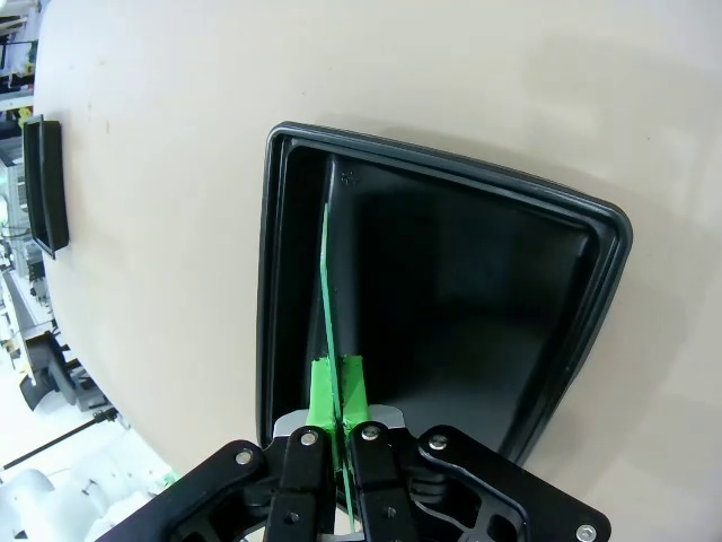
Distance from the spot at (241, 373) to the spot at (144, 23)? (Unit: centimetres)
27.5 centimetres
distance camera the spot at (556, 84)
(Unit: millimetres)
119 millimetres
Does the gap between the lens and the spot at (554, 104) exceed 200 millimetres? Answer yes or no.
No
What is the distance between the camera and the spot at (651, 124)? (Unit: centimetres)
10.5 centimetres
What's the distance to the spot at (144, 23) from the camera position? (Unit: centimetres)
23.5 centimetres
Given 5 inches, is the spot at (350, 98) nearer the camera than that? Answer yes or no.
No
